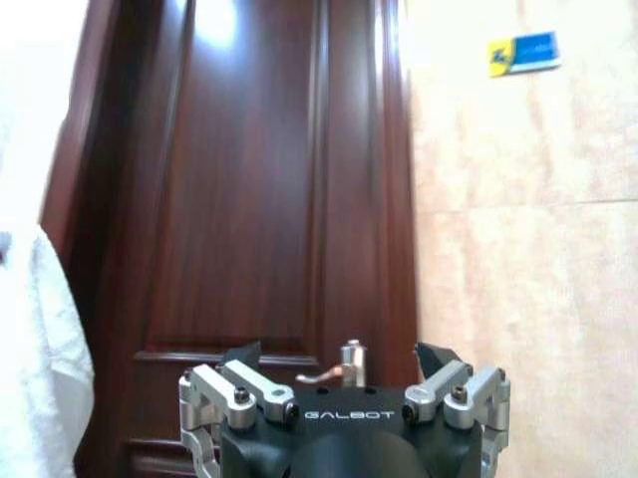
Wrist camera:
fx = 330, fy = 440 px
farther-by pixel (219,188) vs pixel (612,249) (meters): 0.31
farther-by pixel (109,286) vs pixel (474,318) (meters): 0.27
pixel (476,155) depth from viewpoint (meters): 0.57
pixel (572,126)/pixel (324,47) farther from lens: pixel (324,47)
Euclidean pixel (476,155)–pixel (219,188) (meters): 0.57
